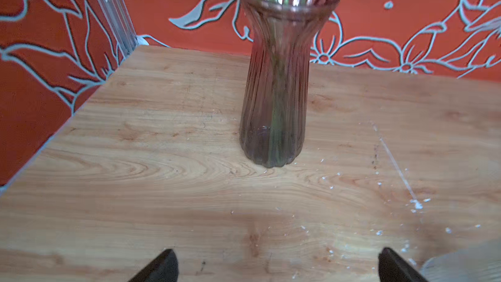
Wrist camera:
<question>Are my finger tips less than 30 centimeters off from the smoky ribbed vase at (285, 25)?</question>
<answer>yes</answer>
